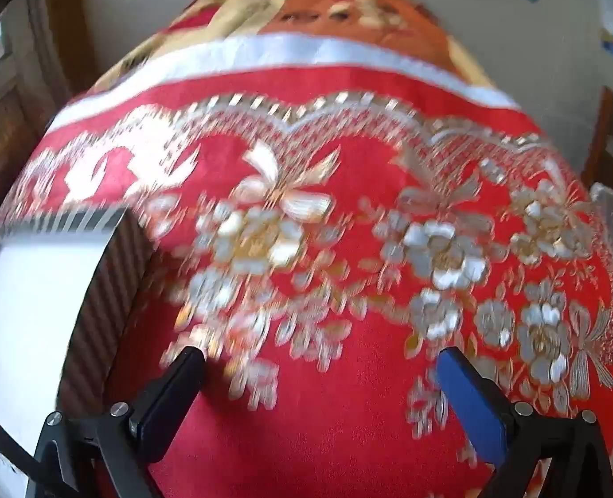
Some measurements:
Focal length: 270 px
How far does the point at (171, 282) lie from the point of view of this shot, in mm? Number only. 140
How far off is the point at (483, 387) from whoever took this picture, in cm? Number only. 7.0
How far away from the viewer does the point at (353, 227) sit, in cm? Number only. 15.6
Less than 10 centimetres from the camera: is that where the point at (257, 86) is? nope
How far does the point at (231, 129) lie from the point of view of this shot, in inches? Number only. 7.7
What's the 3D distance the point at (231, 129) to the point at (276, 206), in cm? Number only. 8.4
